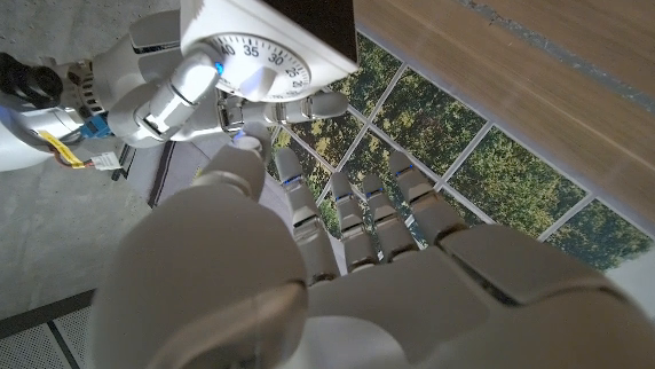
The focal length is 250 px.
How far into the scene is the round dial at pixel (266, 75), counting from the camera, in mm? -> 139
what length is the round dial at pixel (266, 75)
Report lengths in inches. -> 1.8
